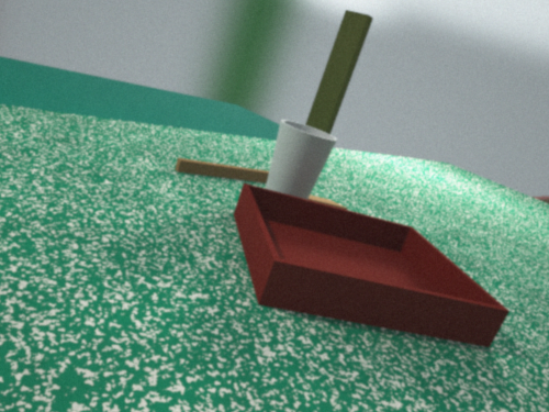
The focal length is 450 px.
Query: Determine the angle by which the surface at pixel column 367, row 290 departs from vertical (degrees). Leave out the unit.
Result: 0
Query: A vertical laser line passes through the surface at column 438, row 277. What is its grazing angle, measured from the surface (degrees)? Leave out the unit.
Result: 0
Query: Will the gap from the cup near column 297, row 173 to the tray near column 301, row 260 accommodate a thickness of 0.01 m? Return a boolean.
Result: True
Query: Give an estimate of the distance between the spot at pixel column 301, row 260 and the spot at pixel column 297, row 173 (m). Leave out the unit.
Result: 0.12
